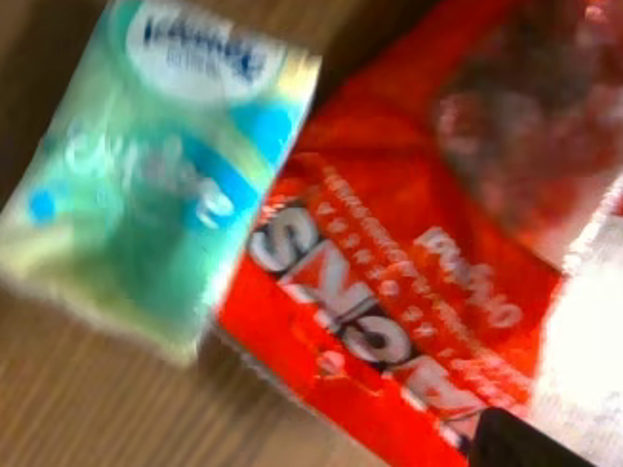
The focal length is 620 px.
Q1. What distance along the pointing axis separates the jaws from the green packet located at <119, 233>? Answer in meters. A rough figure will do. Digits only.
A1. 0.05

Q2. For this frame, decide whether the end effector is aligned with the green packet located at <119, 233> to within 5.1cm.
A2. yes

